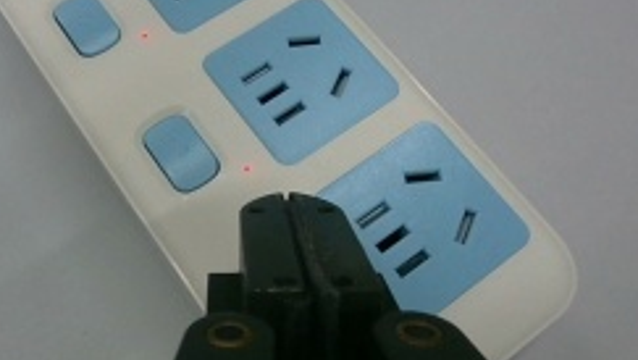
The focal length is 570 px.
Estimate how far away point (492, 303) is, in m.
0.115
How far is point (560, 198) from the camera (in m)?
0.156
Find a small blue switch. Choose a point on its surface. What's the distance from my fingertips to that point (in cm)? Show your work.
Where the fingertips would meet: pixel (290, 240), depth: about 11.4 cm
Small blue switch: pixel (182, 153), depth: about 12.7 cm
Ahead = object depth - fingertip depth = 12.7 - 11.4 = 1.3 cm
Right of the fingertips: about -2.3 cm
Down from the fingertips: about -1.8 cm
Total distance = sqrt(ahead^2 + right^2 + down^2) = sqrt(1.3^2 + (-2.3)^2 + (-1.8)^2) = 3.2 cm
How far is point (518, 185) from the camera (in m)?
0.157
